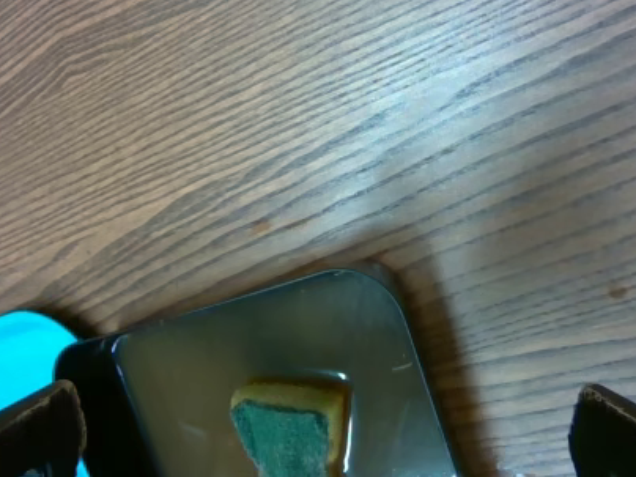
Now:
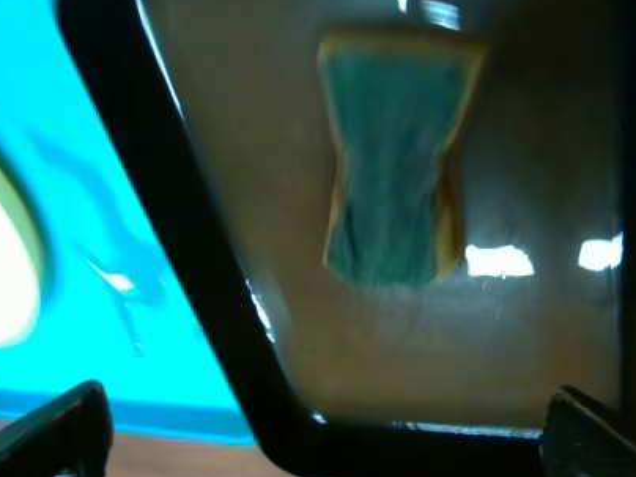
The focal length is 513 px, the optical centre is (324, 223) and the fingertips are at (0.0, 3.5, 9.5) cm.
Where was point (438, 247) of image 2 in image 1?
out of view
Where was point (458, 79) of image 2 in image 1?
[324, 419]
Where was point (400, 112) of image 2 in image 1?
[286, 447]
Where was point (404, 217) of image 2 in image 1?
out of view
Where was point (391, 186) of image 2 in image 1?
out of view
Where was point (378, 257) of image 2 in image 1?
out of view
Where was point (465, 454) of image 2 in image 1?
out of view
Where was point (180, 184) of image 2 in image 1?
out of view
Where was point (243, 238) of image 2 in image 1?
out of view
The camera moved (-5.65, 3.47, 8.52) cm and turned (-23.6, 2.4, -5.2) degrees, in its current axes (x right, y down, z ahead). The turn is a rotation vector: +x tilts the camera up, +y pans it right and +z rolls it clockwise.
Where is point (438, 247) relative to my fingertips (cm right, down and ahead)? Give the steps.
Match in image 1: out of view, so can't triangulate
Estimated depth ≈ 21.4 cm
Right of the camera = (x - centre x) × depth / focal length = (438 - 324) × 21.4 / 513 = 4.8 cm
Down from the camera = (y - centre y) × depth / focal length = (247 - 223) × 21.4 / 513 = 1.0 cm
Offset = (right, down, depth) - fingertips = (4.8, 1.0, 21.4) - (0.0, 3.5, 9.5) = (4.8, -2.5, 11.9) cm
Between the fingers? no
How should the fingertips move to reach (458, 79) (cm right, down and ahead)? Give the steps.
Match in image 1: (324, 419)
Lens distortion: small
Corrected for the turn = (324, 419) rotated by (23.6, -2.4, 5.2) degrees = (296, 198)
Shift in x = 296 - 458 = -162 px
Pixels from centre = 296 - 324 = -28 px
Depth = (focal length × move right - pixels from centre × move ahead) / shift = (513 × (-5.65) - (-28) × 8.52) / (-162) = (-2898.45 - (-238.56)) / (-162) = -2659.89 / (-162) = 16.4 cm
Right of the camera = (x - centre x) × depth / focal length = (458 - 324) × 16.4 / 513 = 4.3 cm
Down from the camera = (y - centre y) × depth / focal length = (79 - 223) × 16.4 / 513 = -4.6 cm
Offset = (right, down, depth) - fingertips = (4.3, -4.6, 16.4) - (0.0, 3.5, 9.5) = (4.3, -8.1, 6.9) cm
Between the fingers? no
